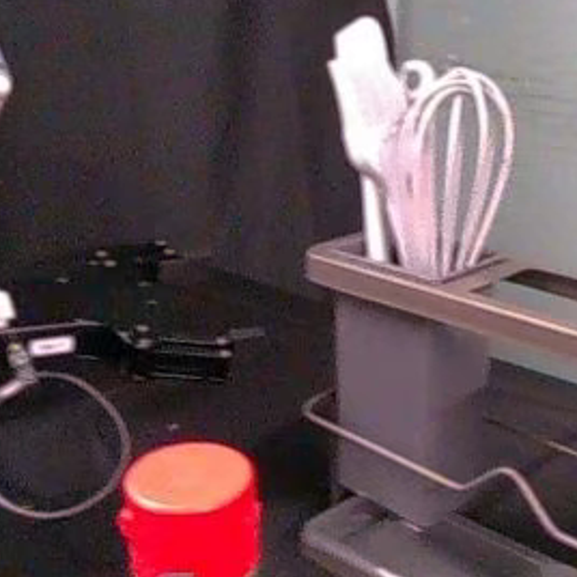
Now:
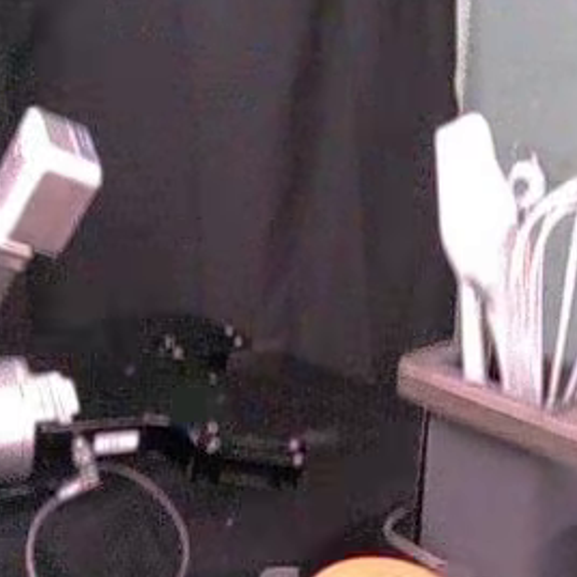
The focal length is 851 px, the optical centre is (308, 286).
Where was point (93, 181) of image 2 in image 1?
[4, 89]
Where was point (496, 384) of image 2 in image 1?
[395, 264]
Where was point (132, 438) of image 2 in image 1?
[66, 341]
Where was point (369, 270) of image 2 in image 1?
[312, 193]
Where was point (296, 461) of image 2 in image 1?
[223, 355]
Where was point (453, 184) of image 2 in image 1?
[344, 76]
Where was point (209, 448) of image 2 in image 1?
[139, 346]
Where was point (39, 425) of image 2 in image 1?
out of view
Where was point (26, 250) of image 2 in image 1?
out of view
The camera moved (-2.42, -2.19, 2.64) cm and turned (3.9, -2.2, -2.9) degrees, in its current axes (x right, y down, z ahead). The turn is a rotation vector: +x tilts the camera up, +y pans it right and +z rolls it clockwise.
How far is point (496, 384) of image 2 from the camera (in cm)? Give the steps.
Same point in image 1: (395, 264)
Lens distortion: small
Without the rotation = (395, 264) rotated by (-3.9, 2.2, 2.9) degrees = (428, 327)
Disparity in x = 428 − 496 = -68 px
Pixels from centre = 428 − 308 = 120 px
Depth = (focal length × move right − pixels from centre × move ahead) / disparity = (851 × (-2.42) − 120 × 2.64) / (-68) = (-2059.42 − 316.8) / (-68) = -2376.22 / (-68) = 34.9 cm
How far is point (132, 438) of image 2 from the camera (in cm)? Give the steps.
Same point in image 1: (66, 341)
Lens distortion: small
Without the rotation = (66, 341) rotated by (-3.9, 2.2, 2.9) degrees = (96, 387)
Disparity in y = 387 − 438 = -51 px
Pixels from centre = 387 − 286 = 101 px
Depth = (focal length × move down − pixels from centre × move ahead) / disparity = (851 × (-2.19) − 101 × 2.64) / (-51) = (-1863.69 − 266.64) / (-51) = -2130.33 / (-51) = 41.8 cm
